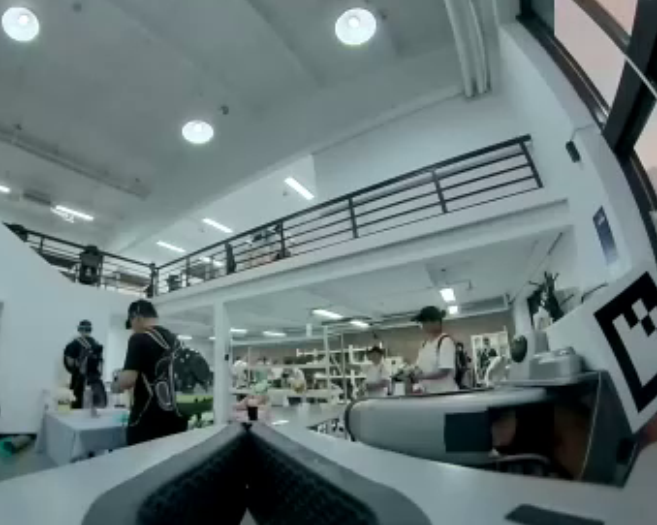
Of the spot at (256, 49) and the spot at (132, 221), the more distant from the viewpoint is the spot at (132, 221).
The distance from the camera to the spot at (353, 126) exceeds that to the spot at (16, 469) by 3.8 m.
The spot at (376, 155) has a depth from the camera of 5.1 m.
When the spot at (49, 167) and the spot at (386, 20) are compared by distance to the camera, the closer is the spot at (386, 20).
